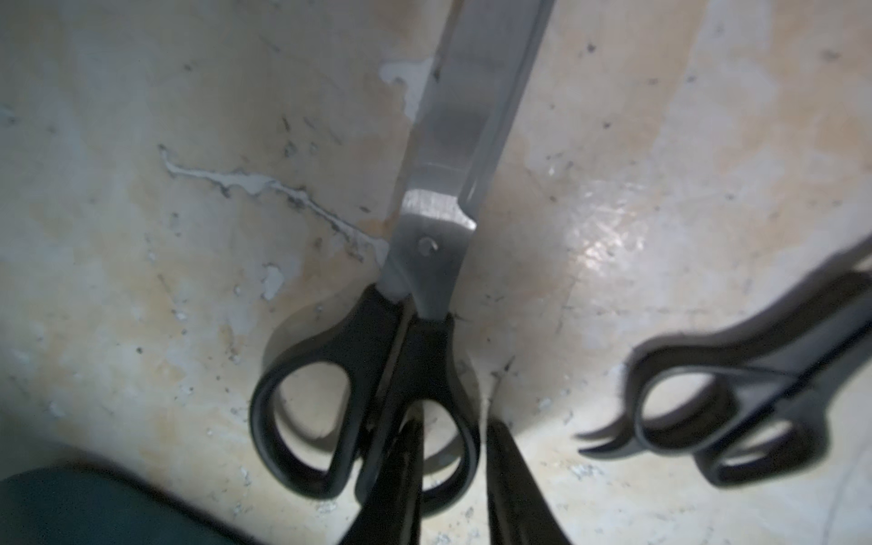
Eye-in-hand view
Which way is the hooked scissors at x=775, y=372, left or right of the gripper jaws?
Easy: right.

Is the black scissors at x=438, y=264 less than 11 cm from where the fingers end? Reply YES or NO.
YES

